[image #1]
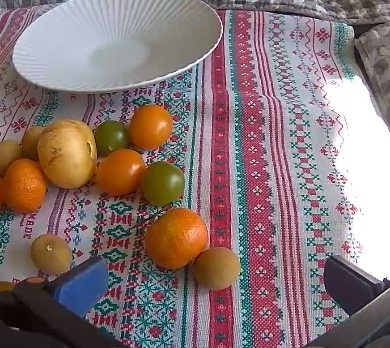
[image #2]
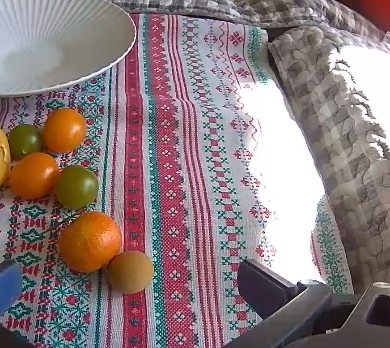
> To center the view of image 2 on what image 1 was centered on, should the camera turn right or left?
left
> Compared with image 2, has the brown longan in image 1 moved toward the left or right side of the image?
right
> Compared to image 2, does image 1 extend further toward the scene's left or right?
left
